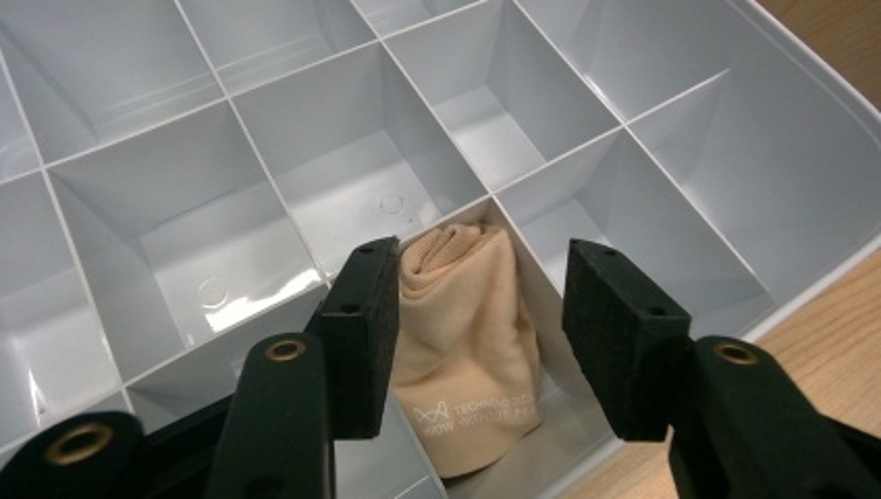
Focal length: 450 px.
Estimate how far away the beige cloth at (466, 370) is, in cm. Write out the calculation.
Physical size ≈ 8.1 cm
Edges: (429, 233), (492, 462)
Apparent size = √((492 - 429)² + (462 - 233)²) = 238 px
Depth = focal length · physical size / apparent size = 450 · 8.1 / 238 = 15.3 cm
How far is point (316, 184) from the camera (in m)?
0.211
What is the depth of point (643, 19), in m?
0.209
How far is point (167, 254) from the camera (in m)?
0.194
